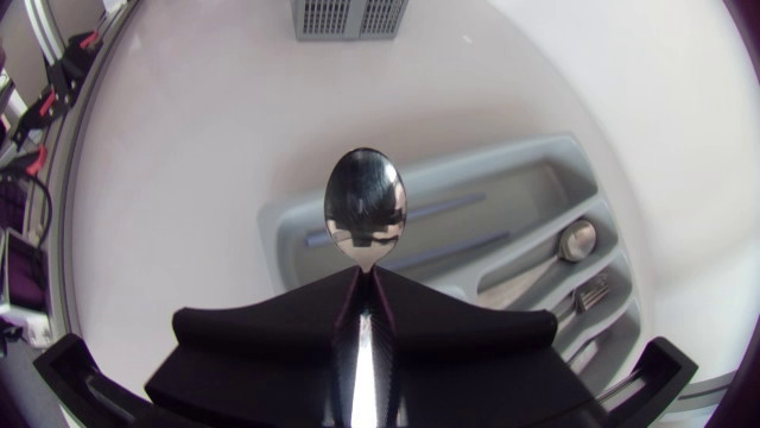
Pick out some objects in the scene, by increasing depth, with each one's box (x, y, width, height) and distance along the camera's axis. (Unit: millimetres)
silver metal fork: [552, 273, 57, 61], 225 mm
gray cutlery tray: [259, 134, 381, 257], 248 mm
gray plastic basket: [291, 0, 117, 40], 280 mm

